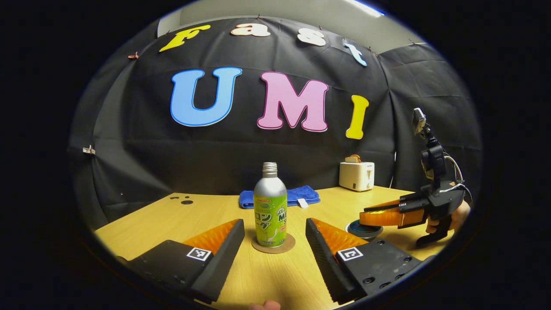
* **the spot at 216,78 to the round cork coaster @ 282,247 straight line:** 74.2 centimeters
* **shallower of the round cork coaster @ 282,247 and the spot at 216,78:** the round cork coaster @ 282,247
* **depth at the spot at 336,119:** 74.4 centimeters
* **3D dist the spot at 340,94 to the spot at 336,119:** 20.5 centimeters
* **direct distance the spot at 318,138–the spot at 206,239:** 71.6 centimeters
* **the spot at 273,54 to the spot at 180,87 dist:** 52.0 centimeters
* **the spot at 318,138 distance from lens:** 71.7 centimeters
